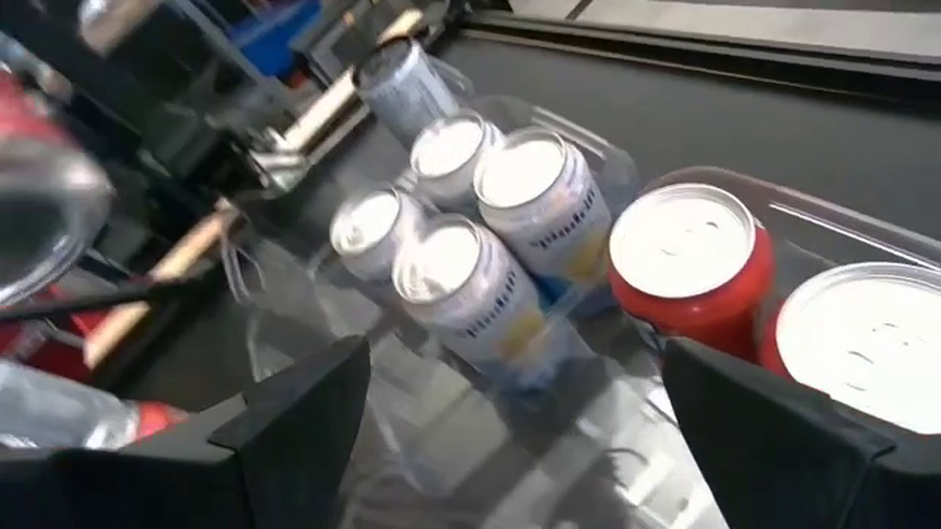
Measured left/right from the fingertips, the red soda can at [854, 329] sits 11 cm right.
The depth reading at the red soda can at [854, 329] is 15 cm.
